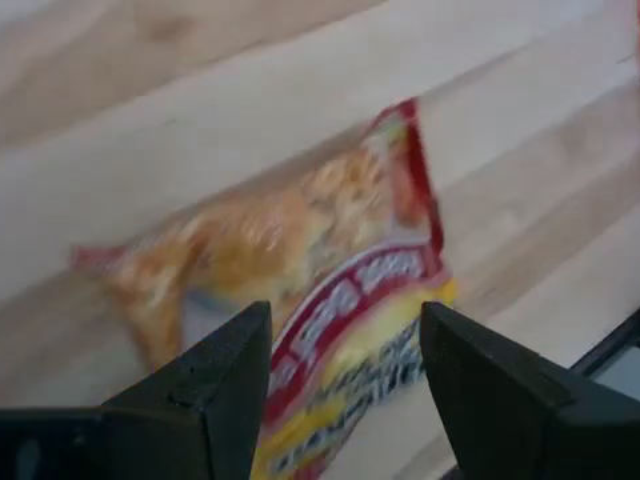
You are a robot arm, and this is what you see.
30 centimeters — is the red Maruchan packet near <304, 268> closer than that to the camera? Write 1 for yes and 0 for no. 1
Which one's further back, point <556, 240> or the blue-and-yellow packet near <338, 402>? point <556, 240>
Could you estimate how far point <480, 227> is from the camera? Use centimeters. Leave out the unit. 23.0
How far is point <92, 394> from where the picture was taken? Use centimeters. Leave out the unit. 16.3
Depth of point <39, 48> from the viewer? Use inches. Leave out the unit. 5.7
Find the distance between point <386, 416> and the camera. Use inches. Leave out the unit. 8.6
